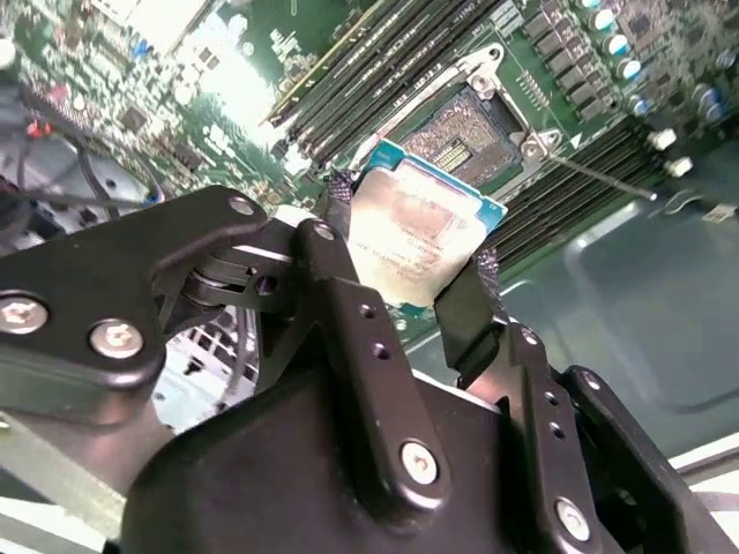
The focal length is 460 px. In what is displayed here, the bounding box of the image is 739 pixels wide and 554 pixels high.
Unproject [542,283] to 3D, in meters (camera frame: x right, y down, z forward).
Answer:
(0.105, 0.005, 0.276)

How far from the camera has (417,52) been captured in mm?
221

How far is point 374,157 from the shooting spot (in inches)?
5.28

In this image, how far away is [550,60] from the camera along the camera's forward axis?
0.218m

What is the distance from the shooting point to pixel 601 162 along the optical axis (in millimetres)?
249

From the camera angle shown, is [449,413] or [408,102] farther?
[408,102]

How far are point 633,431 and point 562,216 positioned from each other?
0.191 metres

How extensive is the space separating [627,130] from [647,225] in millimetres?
53

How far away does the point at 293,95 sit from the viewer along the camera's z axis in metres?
0.233

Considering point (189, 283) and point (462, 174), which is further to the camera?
point (462, 174)

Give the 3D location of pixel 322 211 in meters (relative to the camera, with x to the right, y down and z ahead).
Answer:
(-0.013, -0.018, 0.130)

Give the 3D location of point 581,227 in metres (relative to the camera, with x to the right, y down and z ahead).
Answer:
(0.128, -0.028, 0.273)

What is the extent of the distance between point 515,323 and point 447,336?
0.94 inches

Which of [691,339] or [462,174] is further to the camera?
[462,174]

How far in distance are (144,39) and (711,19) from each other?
26.9 centimetres

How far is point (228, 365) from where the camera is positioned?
0.828 feet

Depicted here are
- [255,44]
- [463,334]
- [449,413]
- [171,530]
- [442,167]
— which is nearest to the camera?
[171,530]

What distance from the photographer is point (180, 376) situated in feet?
0.783

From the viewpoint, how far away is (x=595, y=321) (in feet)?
0.761

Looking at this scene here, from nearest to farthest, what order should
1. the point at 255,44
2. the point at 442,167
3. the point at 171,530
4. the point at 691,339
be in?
the point at 171,530
the point at 691,339
the point at 255,44
the point at 442,167

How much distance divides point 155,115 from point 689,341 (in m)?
0.280

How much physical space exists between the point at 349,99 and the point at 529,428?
19.5 centimetres

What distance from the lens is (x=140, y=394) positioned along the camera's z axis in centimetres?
6.0
